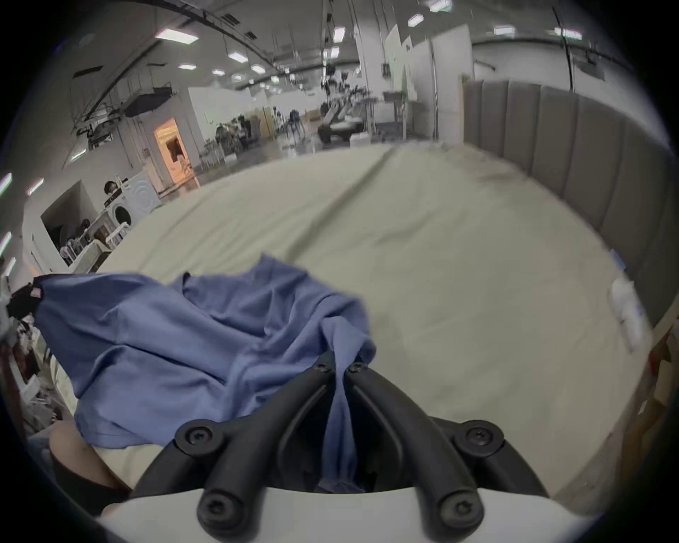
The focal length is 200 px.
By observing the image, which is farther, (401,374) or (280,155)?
(280,155)

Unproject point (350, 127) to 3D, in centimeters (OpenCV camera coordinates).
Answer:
(21.1, -262.7, 305.9)

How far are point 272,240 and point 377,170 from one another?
0.362 metres

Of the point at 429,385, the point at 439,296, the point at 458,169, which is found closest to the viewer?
the point at 429,385

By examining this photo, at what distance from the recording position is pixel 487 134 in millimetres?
558

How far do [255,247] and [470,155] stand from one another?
0.809 m

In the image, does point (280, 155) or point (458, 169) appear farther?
point (280, 155)

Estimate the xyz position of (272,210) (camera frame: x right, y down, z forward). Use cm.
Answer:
(-14.6, -13.3, 40.8)

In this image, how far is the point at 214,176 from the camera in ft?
12.094

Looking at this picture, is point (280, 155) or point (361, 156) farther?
point (280, 155)

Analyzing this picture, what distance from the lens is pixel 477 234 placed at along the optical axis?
263 mm

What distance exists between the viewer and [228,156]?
4.565 meters

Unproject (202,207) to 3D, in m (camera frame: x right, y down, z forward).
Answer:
(-0.468, -0.220, 0.563)

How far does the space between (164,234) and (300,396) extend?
718mm

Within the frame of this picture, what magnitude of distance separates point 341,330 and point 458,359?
0.406ft

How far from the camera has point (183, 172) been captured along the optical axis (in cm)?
539.6

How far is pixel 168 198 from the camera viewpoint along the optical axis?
3.641 m

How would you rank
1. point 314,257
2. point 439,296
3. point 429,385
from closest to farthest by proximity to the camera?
point 429,385 → point 439,296 → point 314,257

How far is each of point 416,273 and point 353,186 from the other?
0.292m

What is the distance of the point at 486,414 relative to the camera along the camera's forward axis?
112 millimetres

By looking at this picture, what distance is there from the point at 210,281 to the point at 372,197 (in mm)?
325

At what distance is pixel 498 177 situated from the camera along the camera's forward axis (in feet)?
1.353

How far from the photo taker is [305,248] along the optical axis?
291 mm
